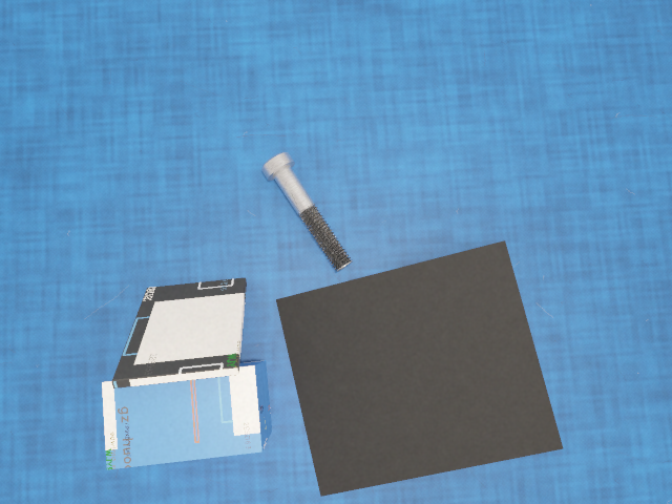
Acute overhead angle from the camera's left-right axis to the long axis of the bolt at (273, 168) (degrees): 57
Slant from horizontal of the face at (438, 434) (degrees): 14
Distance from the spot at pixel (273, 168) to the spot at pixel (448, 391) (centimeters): 15.6
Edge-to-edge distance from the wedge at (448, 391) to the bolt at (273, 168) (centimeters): 0.6
